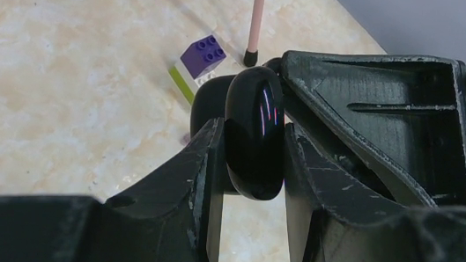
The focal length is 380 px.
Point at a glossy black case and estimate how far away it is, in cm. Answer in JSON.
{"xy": [255, 127], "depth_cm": 13.7}
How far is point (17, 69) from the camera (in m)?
0.392
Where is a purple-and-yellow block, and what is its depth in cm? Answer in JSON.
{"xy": [201, 61], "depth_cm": 43.0}
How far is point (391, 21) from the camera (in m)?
0.792
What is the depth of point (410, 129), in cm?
17.3
